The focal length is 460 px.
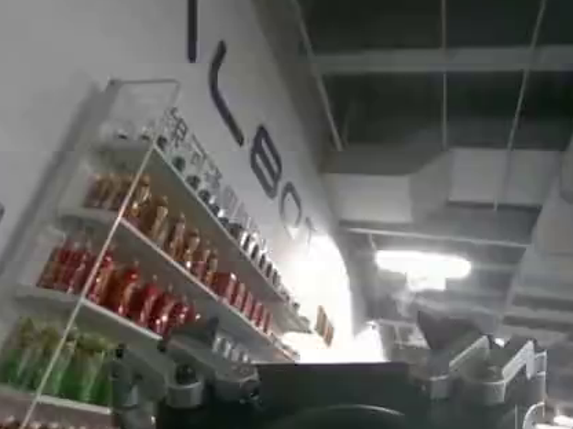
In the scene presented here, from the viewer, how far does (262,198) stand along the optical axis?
3.826 m

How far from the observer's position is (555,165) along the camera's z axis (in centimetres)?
455.8

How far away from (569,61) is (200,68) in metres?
2.954

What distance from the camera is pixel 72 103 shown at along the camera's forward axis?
1849 mm

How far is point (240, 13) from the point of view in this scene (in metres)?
3.161

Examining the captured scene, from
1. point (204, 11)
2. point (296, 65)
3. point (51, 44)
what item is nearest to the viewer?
point (51, 44)

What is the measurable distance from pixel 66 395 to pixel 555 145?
15.246 ft

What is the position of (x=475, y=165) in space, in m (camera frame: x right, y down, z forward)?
(2.097, -0.539, 4.976)

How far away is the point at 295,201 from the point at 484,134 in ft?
7.051

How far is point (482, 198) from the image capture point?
545.3cm

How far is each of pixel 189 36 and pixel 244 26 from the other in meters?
0.764

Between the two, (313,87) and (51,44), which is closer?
(51,44)

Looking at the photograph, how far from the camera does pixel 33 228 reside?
5.485 feet

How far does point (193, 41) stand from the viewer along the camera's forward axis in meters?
2.653

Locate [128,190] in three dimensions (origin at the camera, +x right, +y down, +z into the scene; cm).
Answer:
(-59.2, -9.0, 173.2)

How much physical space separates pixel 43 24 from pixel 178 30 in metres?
0.914

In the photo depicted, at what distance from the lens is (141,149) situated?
5.820ft

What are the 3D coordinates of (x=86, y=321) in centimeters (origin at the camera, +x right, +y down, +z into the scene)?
(-74.2, 39.6, 170.6)

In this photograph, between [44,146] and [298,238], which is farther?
[298,238]

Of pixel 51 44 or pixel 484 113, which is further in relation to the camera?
pixel 484 113

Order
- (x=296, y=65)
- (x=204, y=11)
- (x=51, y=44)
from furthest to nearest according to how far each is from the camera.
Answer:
(x=296, y=65) > (x=204, y=11) > (x=51, y=44)

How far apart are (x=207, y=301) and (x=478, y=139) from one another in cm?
364.0

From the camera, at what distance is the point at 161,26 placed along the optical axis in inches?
93.07
